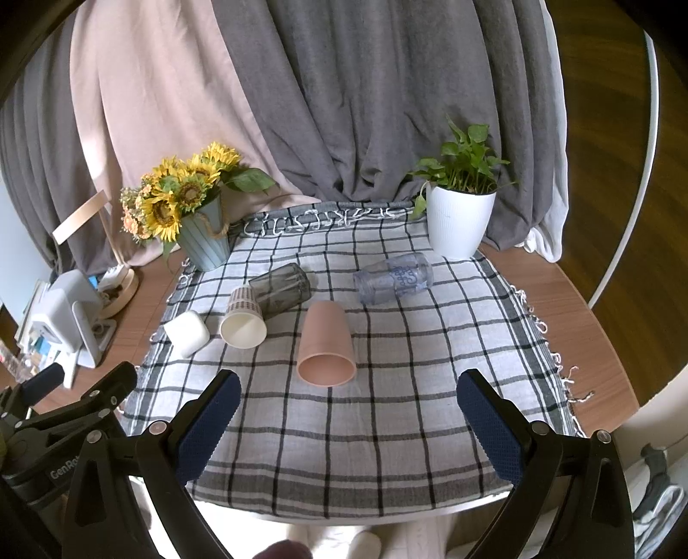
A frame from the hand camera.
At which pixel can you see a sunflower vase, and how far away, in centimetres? x=203, y=236, 50.5 cm
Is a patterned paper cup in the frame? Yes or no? yes
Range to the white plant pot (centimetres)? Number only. 45.3
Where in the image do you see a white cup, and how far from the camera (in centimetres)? x=186, y=333, 37.1 cm
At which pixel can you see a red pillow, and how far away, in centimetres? no red pillow in this image
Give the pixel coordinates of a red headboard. not in the image
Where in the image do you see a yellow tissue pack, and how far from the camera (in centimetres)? not in the image
